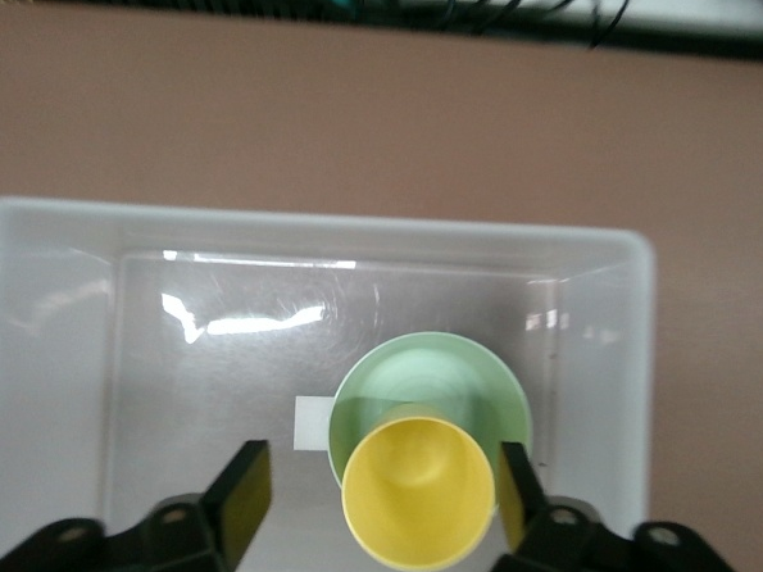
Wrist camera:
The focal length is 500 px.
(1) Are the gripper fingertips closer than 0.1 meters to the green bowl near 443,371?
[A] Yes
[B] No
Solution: [B] No
